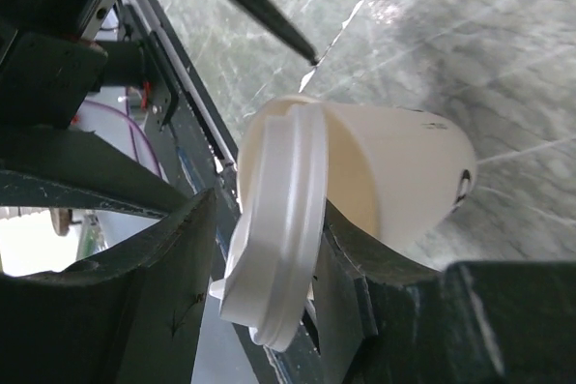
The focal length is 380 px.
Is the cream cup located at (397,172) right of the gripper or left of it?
Going by the photo, right.
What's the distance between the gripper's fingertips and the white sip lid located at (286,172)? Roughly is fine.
Estimated at 4cm.
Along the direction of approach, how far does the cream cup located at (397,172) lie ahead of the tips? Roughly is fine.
About 1cm, forward only.
